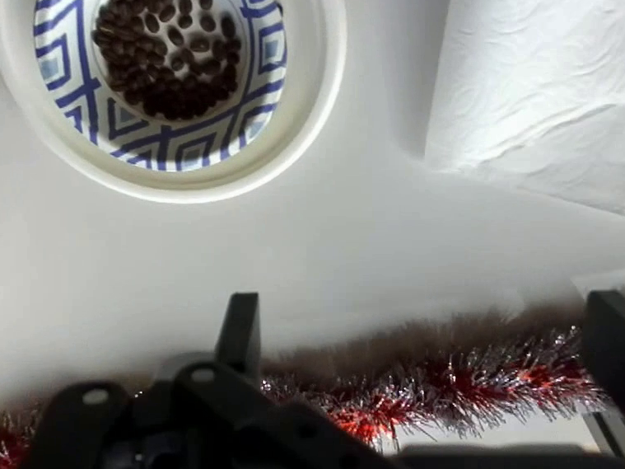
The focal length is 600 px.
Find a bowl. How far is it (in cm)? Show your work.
Pixel: (267, 49)
Edges: (36, 58), (286, 58)
Span in the image = 286 − 36 = 250 px
Physical span ≈ 15.8 cm
Distance = focal length × physical span / span in the image = 600 × 15.8 / 250 = 37.9 cm
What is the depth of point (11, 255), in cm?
48.1
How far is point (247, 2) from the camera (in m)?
0.374
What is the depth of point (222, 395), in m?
0.109
